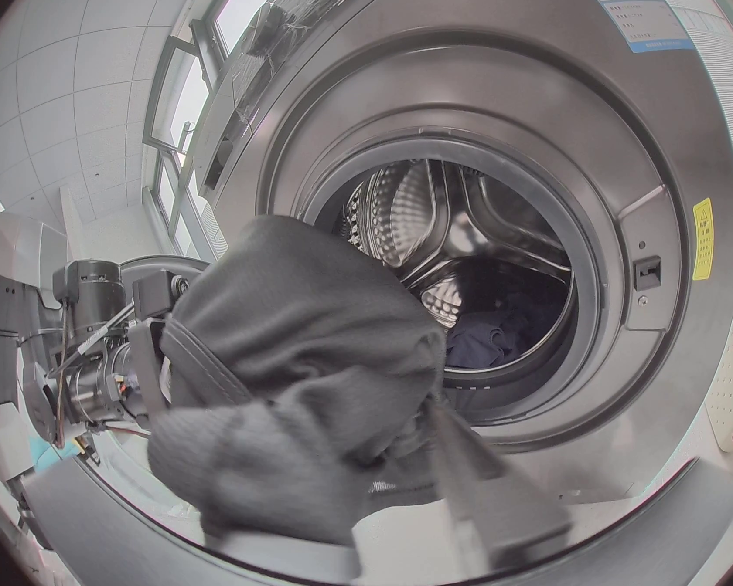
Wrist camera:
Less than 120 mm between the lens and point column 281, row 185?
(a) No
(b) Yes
a
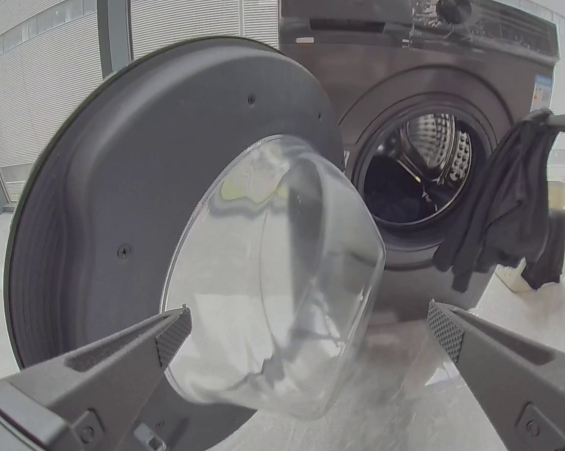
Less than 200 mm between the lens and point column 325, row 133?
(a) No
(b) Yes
a
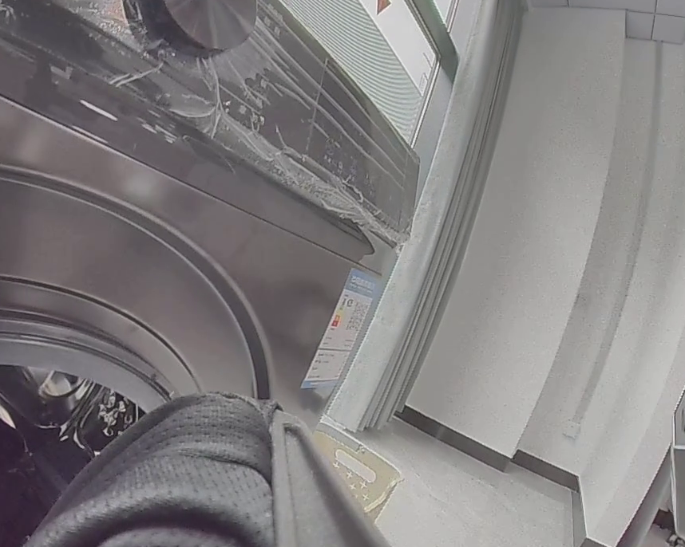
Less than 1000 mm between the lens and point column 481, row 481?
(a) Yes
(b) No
b
